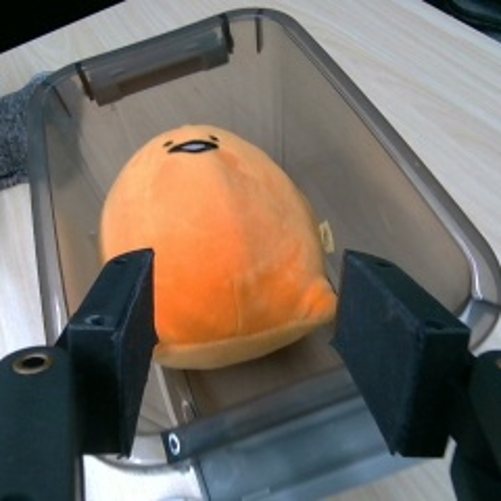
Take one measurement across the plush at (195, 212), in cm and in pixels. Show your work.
Real span ~ 13.3 cm
Edge pixels: (157, 136), (267, 352)
Span in the image = sqrt((267 - 157)**2 + (352 - 136)**2) = 242 px
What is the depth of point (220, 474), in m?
0.16
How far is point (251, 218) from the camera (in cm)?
22.1
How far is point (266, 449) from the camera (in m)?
0.16
